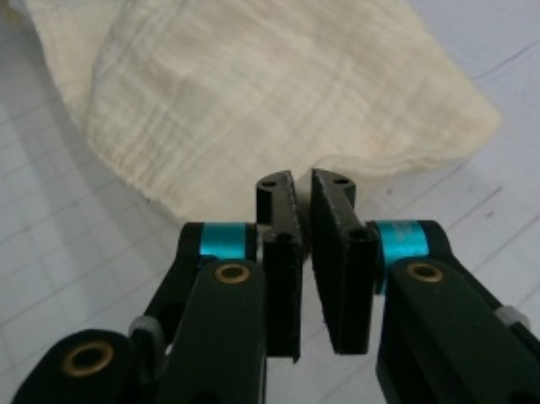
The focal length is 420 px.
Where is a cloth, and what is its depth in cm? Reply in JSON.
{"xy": [366, 104], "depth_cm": 18.9}
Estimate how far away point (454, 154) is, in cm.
18.3
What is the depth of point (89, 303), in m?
0.171
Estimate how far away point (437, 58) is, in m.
0.187
